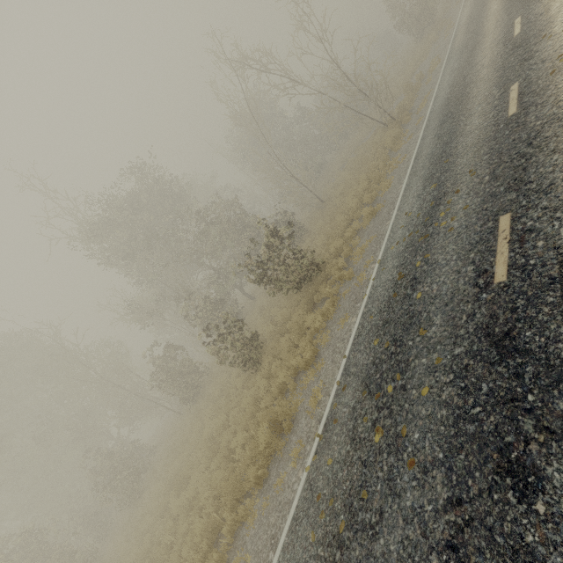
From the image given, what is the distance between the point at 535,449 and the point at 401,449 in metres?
1.69

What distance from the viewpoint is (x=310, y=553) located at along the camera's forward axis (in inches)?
177

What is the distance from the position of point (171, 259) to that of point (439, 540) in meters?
19.4

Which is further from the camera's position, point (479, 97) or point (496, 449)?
point (479, 97)

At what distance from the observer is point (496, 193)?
5492mm

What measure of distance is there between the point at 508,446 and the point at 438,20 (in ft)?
112

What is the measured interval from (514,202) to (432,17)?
28.7m

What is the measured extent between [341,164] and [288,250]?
64.7ft

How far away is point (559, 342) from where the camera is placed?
3.18 metres

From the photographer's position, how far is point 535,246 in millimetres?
4117

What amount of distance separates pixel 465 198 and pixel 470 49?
11.0 meters

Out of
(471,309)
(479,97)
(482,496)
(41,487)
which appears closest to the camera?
(482,496)

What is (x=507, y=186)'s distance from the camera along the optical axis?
5.35m

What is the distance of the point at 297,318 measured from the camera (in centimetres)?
1134

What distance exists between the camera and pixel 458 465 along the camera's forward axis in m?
3.34

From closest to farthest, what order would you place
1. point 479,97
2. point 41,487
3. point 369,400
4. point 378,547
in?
point 378,547, point 369,400, point 479,97, point 41,487

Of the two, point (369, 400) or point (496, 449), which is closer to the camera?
point (496, 449)

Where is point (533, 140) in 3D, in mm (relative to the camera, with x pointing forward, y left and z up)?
(5457, -4886, 2737)

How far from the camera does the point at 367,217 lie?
11.9 metres

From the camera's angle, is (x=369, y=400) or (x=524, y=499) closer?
(x=524, y=499)

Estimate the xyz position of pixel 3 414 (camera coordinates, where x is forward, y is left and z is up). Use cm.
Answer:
(2052, 2023, -971)

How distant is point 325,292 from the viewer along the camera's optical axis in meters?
10.3
